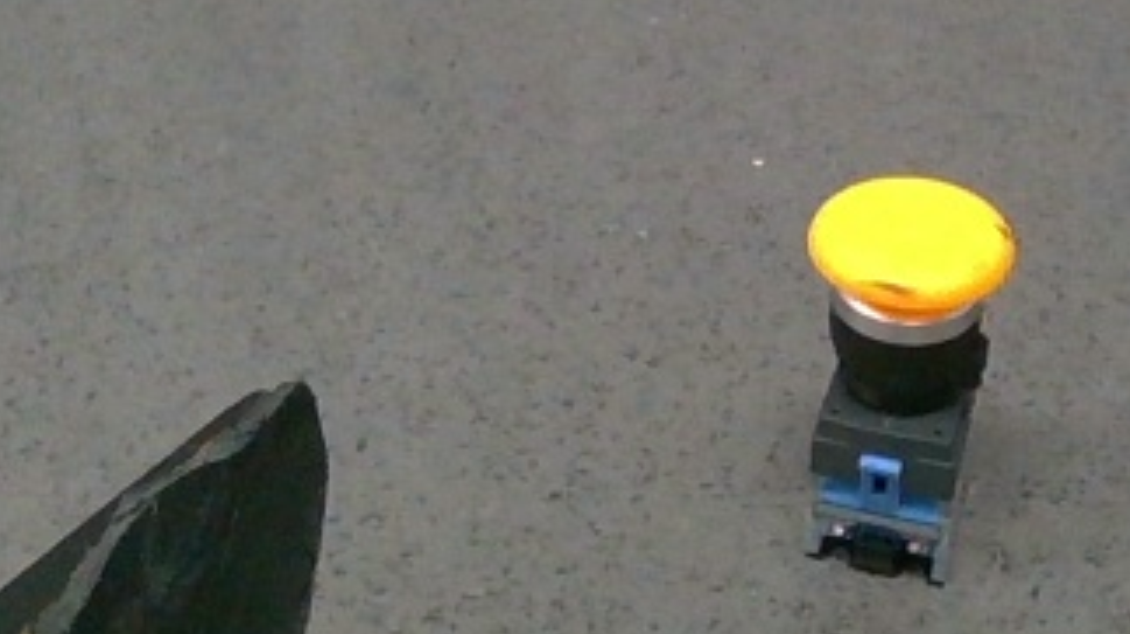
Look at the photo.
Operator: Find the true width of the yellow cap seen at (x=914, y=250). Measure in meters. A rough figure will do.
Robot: Looks like 0.04 m.
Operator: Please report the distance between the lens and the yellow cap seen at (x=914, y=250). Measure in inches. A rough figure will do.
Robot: 10 in.
